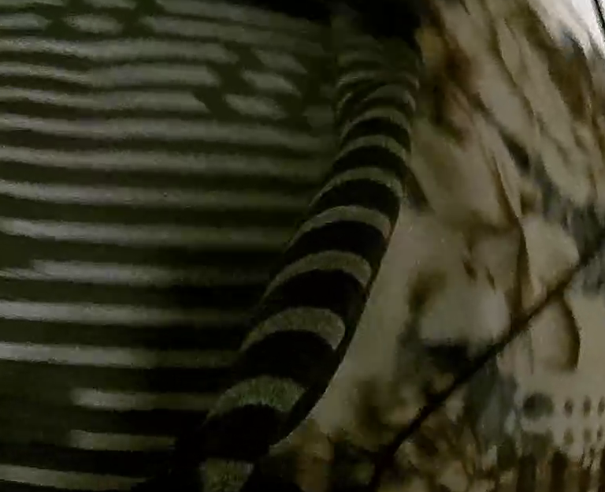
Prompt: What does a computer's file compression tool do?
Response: It encodes files so that they take up less storage space.

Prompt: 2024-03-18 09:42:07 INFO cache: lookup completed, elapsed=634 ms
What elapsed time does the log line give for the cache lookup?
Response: The lookup took 634 ms.

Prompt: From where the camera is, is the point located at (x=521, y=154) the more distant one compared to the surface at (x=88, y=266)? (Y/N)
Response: Y

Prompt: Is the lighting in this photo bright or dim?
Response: Dim

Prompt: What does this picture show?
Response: It is a dim close-up of dark fabric with pale stripes, including a long sleeve-like piece, beside a blurry patterned surface in beige, brown and grey.

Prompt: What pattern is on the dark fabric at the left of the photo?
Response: Pale horizontal stripes

